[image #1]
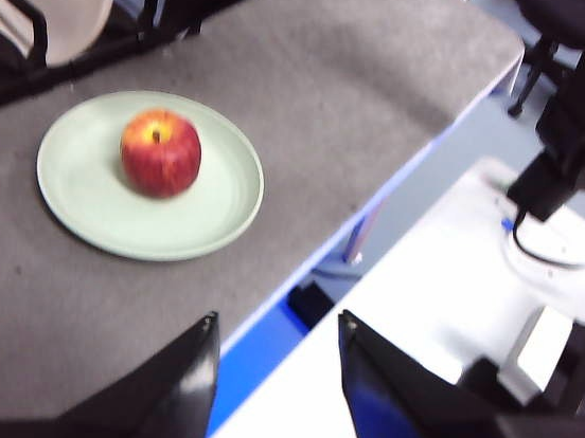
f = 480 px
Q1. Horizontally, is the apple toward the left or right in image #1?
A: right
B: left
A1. B

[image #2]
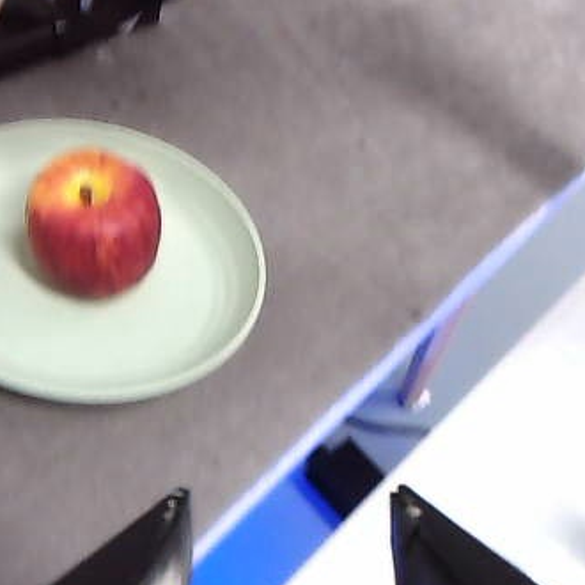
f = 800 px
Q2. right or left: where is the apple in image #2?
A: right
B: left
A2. B

